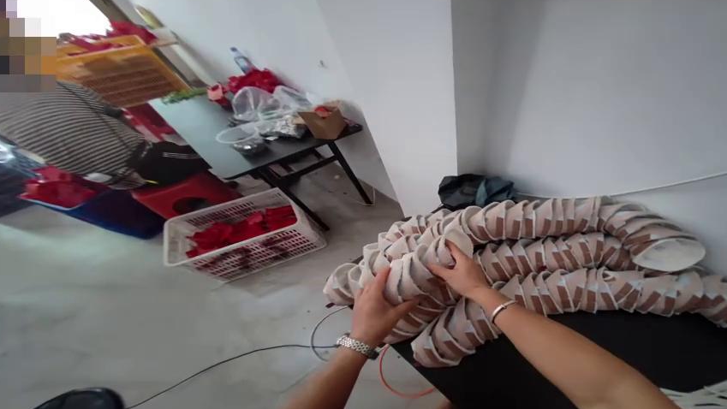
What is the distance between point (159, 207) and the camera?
1.879 meters

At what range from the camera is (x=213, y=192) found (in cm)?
200.1

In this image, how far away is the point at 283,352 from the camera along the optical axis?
139.0cm

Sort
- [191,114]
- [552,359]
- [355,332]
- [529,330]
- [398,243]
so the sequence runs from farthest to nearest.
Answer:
1. [191,114]
2. [398,243]
3. [355,332]
4. [529,330]
5. [552,359]

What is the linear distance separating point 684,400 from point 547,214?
52.3 centimetres

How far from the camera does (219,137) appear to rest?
135.8 centimetres

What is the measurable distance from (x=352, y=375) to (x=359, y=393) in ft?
3.564

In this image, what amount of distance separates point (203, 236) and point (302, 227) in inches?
24.00

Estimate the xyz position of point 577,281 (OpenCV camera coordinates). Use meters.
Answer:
(0.423, 0.206, 0.432)

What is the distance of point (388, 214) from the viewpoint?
1.698 meters

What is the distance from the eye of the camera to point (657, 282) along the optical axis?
376 millimetres

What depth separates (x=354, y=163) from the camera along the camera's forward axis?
1770mm

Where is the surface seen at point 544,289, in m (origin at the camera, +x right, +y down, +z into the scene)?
(0.353, 0.225, 0.445)

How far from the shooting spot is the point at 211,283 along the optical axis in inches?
70.35

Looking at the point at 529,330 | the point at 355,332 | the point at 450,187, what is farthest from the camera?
the point at 450,187

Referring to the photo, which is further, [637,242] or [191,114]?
[191,114]

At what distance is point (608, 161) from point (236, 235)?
5.977ft

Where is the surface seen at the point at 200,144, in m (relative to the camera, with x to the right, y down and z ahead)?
(-0.654, -0.329, 1.491)

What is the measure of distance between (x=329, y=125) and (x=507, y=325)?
1.111 meters

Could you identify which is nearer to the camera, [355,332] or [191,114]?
[355,332]

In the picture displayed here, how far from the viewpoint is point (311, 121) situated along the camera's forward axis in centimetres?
117.2

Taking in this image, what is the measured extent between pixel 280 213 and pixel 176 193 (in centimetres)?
56.1

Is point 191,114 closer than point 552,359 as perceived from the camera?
No
